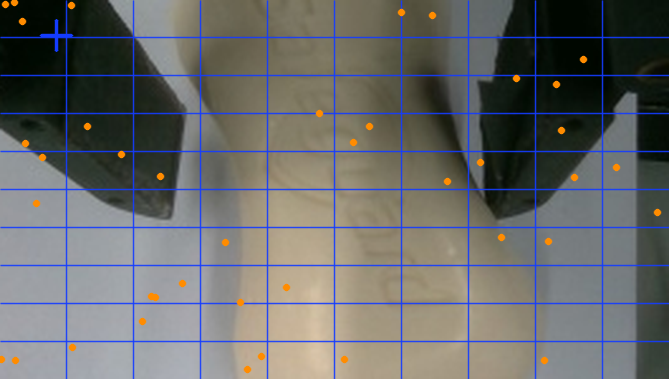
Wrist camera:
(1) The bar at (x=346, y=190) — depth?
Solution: 8.5 cm
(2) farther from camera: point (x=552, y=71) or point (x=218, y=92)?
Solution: Point (x=218, y=92)
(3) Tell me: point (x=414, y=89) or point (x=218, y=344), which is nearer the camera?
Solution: Point (x=414, y=89)
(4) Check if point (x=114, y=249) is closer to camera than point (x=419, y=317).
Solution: No
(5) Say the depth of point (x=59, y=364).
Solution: 11.3 cm
